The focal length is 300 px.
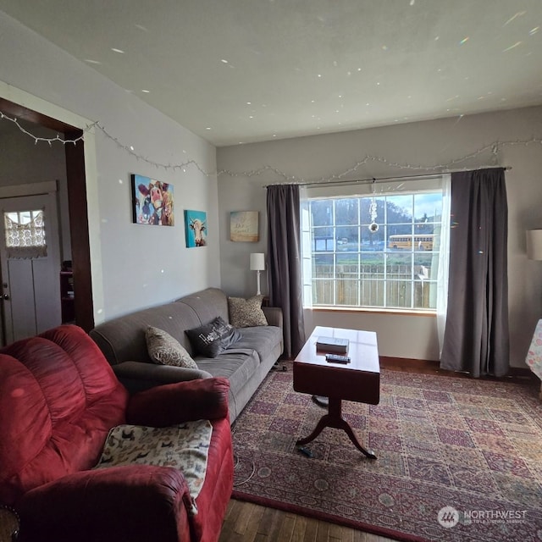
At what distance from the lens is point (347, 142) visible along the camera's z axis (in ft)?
11.3

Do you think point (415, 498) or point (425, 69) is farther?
point (425, 69)

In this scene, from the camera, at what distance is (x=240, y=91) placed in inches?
97.1

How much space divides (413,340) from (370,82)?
8.54ft

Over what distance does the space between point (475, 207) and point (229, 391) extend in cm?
286

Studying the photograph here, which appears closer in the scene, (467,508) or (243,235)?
(467,508)

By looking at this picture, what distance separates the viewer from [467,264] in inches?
121

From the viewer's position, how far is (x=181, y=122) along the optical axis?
311cm

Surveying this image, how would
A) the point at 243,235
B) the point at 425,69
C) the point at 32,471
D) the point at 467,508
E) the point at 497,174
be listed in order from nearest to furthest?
1. the point at 32,471
2. the point at 467,508
3. the point at 425,69
4. the point at 497,174
5. the point at 243,235

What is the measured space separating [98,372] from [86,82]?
1920mm

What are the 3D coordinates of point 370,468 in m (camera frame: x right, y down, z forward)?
(0.61, 1.22, 1.88)

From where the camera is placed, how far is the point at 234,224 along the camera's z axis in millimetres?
3877

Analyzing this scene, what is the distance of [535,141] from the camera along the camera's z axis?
293cm

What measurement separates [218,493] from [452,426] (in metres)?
1.84

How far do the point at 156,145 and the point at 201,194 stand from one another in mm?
904

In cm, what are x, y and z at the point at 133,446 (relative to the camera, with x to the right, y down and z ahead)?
(-65, 84, 145)

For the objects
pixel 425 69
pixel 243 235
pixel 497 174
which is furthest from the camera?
pixel 243 235

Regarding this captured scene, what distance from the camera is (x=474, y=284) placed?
9.94ft

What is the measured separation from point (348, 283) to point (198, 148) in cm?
237

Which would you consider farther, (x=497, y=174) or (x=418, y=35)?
(x=497, y=174)

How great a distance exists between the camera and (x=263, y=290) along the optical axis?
12.7 ft

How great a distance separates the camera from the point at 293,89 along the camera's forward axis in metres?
2.44

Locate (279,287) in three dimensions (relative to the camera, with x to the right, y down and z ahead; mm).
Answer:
(96, 196, 3623)
